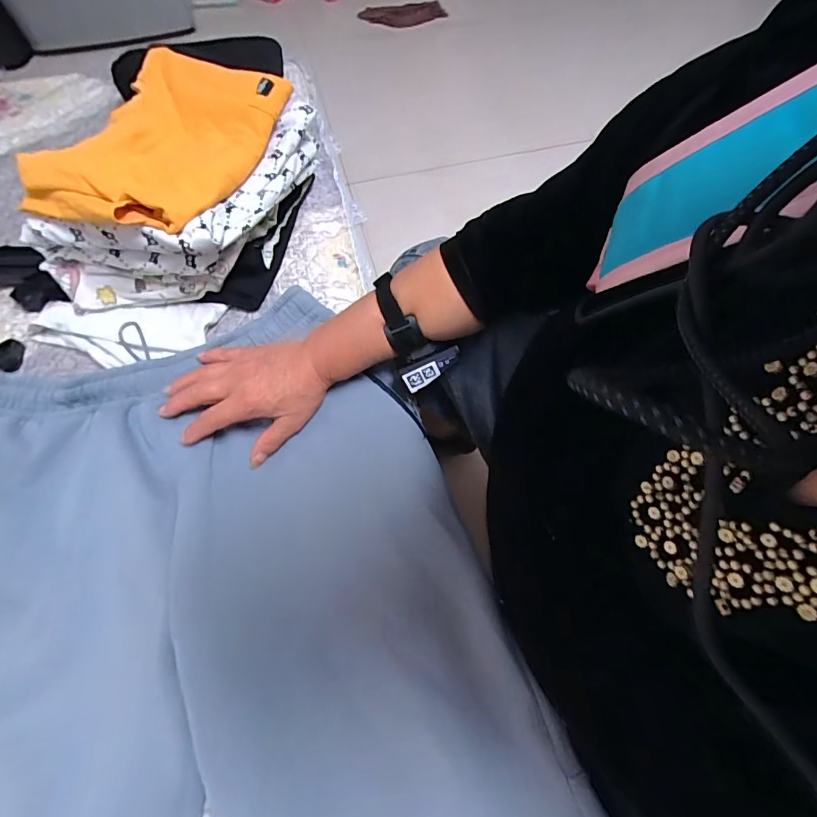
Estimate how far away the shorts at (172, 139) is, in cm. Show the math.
Edge pixels: (21, 209), (292, 87)
Physical span ~ 33.1 cm
Apparent span = sqrt((292 - 21)**2 + (209 - 87)**2) = 297 px
Focal length ~ 440 px
Depth = focal length * physical span / apparent span = 440 * 33.1 / 297 = 49.0 cm
